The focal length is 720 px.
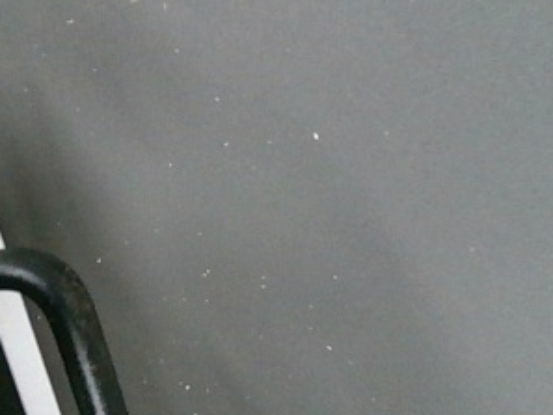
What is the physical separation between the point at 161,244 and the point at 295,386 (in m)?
0.090

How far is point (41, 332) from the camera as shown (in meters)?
0.233

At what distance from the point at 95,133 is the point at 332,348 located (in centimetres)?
14.4

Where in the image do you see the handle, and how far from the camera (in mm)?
[90, 393], 145 mm

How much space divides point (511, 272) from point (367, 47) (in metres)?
0.116

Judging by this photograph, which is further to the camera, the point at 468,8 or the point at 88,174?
the point at 88,174

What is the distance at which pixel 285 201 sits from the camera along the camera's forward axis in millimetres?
317

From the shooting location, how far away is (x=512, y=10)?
11.56 inches

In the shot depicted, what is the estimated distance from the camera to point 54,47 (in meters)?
0.306

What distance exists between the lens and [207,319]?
33.1cm

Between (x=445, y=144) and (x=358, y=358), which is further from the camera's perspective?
(x=358, y=358)

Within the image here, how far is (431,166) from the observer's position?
31.0 cm

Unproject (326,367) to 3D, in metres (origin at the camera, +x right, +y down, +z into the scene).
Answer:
(0.023, 0.073, 0.334)

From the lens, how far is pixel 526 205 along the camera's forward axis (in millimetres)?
312

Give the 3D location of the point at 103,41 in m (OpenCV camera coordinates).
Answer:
(-0.074, -0.071, 0.304)

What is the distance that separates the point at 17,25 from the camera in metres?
0.304

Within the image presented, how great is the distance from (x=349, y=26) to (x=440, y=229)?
9.5 centimetres

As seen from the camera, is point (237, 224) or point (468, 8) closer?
point (468, 8)
